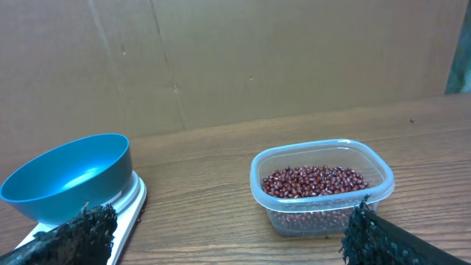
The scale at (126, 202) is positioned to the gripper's left.
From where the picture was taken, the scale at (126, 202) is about 13.8 in away.
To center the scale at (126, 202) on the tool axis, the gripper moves 6.3 in left and 6.7 in down.
